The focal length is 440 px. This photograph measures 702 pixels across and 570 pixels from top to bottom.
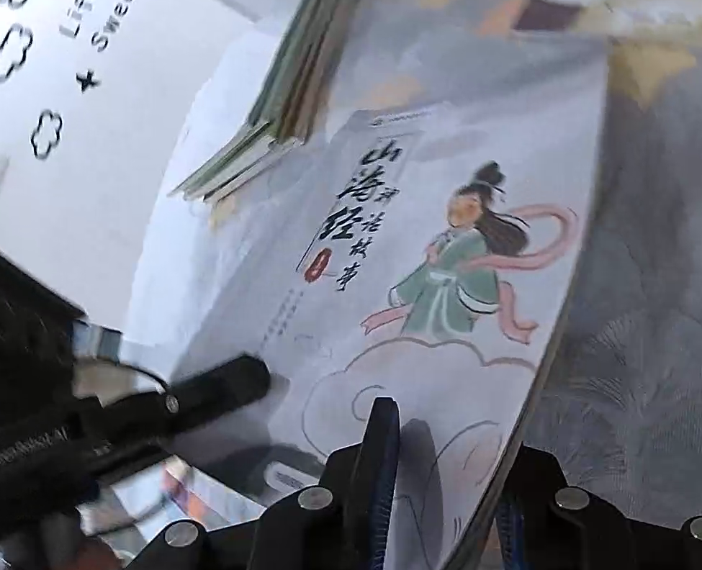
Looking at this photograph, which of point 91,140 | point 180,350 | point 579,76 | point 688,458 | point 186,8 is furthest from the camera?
point 186,8

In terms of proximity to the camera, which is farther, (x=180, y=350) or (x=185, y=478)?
(x=180, y=350)

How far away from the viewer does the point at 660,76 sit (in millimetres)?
138

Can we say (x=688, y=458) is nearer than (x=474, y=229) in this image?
Yes

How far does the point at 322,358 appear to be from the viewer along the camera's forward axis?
0.168 metres

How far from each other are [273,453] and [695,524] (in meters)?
0.137

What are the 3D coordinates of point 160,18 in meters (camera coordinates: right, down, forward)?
(-0.888, -1.140, 1.554)

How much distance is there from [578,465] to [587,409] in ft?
0.066

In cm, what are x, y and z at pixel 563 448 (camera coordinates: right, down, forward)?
(7.3, 5.9, 13.6)

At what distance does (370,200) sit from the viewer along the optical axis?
0.673 ft

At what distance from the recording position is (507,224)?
14.5 cm

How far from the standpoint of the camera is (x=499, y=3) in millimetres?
229

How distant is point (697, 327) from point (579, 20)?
0.540ft

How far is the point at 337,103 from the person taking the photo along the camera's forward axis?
0.329m

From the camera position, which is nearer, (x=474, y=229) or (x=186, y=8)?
(x=474, y=229)

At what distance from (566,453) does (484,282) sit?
68 millimetres

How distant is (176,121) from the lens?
1642 millimetres

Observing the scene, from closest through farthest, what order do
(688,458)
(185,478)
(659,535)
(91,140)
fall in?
(659,535)
(688,458)
(185,478)
(91,140)

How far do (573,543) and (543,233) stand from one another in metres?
0.099

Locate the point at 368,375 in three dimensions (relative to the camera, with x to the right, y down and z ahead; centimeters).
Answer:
(0.6, 3.1, 15.0)

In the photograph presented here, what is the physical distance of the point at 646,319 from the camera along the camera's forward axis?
0.126 metres

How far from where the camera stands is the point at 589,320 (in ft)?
0.468

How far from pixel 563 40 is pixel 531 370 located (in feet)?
0.573
